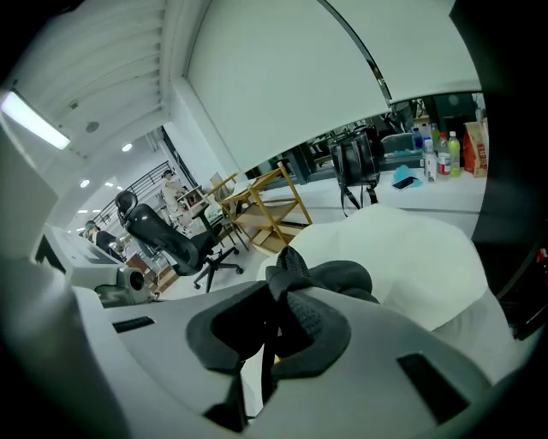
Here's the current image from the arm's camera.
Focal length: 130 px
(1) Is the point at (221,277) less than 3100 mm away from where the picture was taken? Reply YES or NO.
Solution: YES
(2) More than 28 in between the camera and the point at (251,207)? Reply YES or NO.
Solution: YES
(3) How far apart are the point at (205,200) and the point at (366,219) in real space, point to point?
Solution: 268.1 cm
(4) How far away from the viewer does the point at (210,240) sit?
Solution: 103.0 cm
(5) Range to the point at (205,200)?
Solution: 244.1 cm
